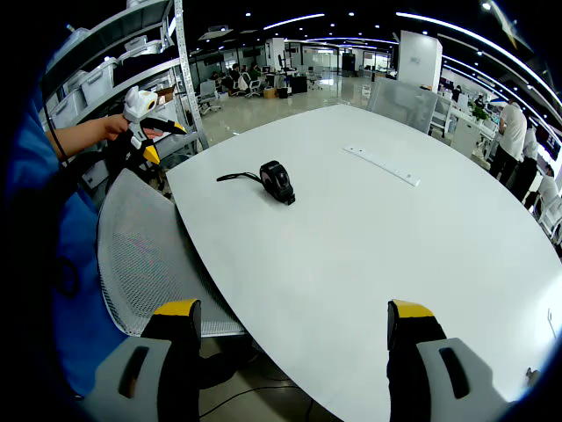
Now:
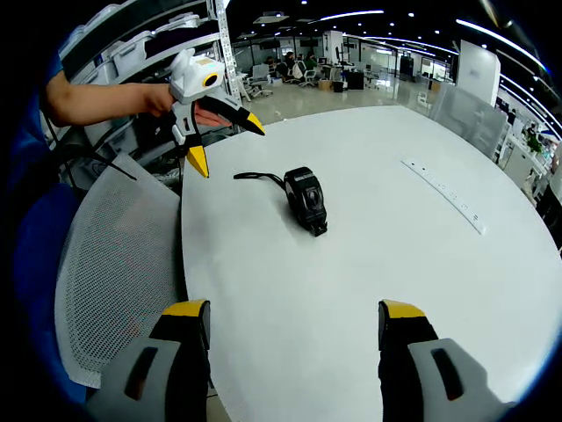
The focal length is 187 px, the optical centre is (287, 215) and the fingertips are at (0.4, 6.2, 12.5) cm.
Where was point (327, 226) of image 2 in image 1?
[294, 197]
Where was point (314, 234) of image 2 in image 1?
[287, 203]
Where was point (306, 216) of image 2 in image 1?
[280, 192]
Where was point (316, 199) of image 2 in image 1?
[285, 179]
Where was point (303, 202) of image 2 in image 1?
[277, 182]
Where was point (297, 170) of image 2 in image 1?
[268, 163]
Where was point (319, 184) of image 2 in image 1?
[285, 169]
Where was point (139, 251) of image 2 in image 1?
[156, 238]
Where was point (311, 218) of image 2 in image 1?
[283, 192]
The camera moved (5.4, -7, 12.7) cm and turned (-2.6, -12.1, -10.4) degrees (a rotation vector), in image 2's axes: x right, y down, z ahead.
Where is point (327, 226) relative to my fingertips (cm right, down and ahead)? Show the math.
Same point in image 1: (294, 197)
Lens distortion: small
Corrected for the turn = (294, 197) rotated by (2.6, 12.1, 10.4) degrees = (339, 193)
Disparity in y = 193 - 226 = -33 px
Pixels from centre = 193 - 215 = -22 px
Depth = (focal length · move down - pixels from centre · move ahead) / disparity = (187 · (-7) - (-22) · 12.7) / (-33) = (-1309 - (-279.4)) / (-33) = -1029.6 / (-33) = 31.2 cm
Right of the camera = (x - centre x) · depth / focal length = (327 - 287) · 31.2 / 187 = 6.7 cm
Down from the camera = (y - centre y) · depth / focal length = (226 - 215) · 31.2 / 187 = 1.8 cm
From the fingertips = (right, down, depth) - fingertips = (6.7, 1.8, 31.2) - (0.4, 6.2, 12.5) = (6.3, -4.4, 18.7) cm
Between the fingers? no
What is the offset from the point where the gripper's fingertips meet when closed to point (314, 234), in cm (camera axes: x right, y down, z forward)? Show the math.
Same point in image 1: (287, 203)
Lens distortion: small
Corrected for the turn = (287, 203) rotated by (2.6, 12.1, 10.4) degrees = (330, 198)
Disparity in y = 198 - 234 = -36 px
Pixels from centre = 198 - 215 = -17 px
Depth = (focal length · move down - pixels from centre · move ahead) / disparity = (187 · (-7) - (-17) · 12.7) / (-36) = (-1309 - (-215.9)) / (-36) = -1093.1 / (-36) = 30.4 cm
Right of the camera = (x - centre x) · depth / focal length = (314 - 287) · 30.4 / 187 = 4.4 cm
Down from the camera = (y - centre y) · depth / focal length = (234 - 215) · 30.4 / 187 = 3.1 cm
From the fingertips = (right, down, depth) - fingertips = (4.4, 3.1, 30.4) - (0.4, 6.2, 12.5) = (4.0, -3.1, 17.9) cm
Between the fingers? no
